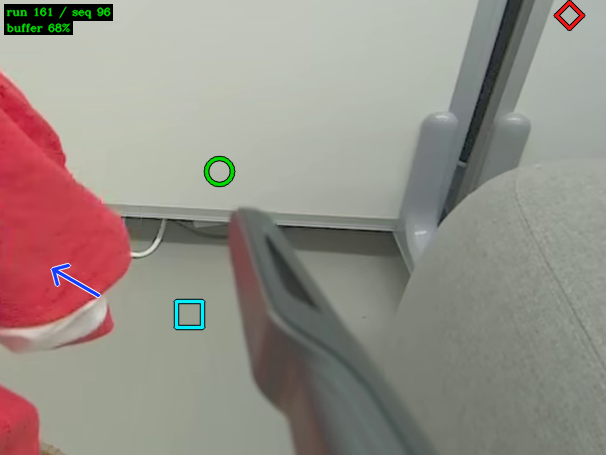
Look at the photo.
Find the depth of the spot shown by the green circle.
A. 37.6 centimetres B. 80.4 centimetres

B

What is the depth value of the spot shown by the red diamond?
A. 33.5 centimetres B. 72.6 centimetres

B

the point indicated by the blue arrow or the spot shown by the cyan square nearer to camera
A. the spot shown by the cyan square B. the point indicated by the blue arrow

B

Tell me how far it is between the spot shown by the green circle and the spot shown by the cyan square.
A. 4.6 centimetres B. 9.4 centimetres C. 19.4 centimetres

C

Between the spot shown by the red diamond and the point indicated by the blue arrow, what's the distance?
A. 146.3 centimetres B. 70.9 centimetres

B

